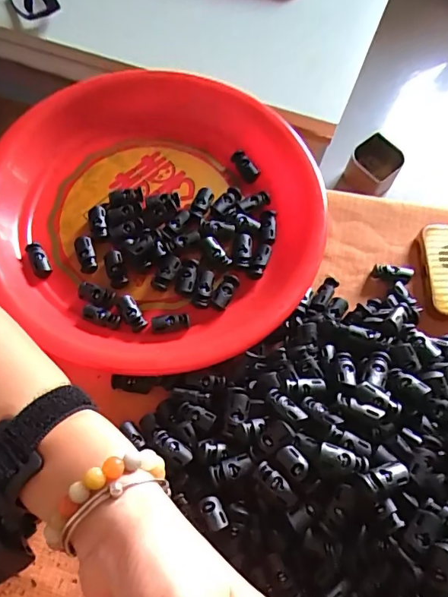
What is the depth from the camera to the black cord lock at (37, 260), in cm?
35.1
